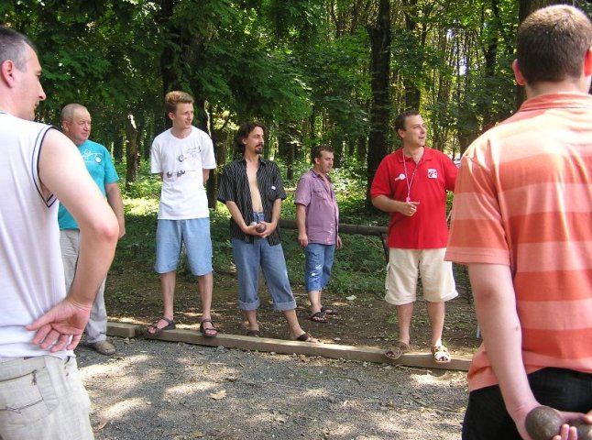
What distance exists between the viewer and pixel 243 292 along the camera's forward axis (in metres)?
5.30

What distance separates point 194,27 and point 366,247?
4.85m

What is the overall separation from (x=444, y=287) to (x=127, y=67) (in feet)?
18.0

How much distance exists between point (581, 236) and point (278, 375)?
326cm

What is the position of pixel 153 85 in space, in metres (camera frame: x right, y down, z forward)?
(-2.29, -2.16, 9.23)

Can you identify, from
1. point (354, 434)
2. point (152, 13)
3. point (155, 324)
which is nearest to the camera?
point (354, 434)

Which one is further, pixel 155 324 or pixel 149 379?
pixel 155 324

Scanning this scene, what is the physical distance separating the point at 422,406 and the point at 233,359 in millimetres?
1633

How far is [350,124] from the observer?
39.3 ft

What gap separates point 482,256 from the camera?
62.6 inches

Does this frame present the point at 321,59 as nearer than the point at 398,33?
Yes

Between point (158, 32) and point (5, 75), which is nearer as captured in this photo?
point (5, 75)

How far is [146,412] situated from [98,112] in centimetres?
748

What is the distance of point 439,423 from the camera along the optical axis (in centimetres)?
368

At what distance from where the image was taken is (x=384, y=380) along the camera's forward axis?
438cm

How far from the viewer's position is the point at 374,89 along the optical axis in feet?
46.5

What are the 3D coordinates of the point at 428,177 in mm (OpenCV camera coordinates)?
(1072, -345, 4648)

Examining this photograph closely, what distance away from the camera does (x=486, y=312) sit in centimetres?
160

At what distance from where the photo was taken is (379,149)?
14.2m

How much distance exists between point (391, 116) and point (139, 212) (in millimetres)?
7522

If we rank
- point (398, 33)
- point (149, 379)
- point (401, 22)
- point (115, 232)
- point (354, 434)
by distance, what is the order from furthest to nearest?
1. point (401, 22)
2. point (398, 33)
3. point (149, 379)
4. point (354, 434)
5. point (115, 232)

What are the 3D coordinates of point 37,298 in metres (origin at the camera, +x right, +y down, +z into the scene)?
(-0.83, 0.25, 1.84)

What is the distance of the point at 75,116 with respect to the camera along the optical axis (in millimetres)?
4605
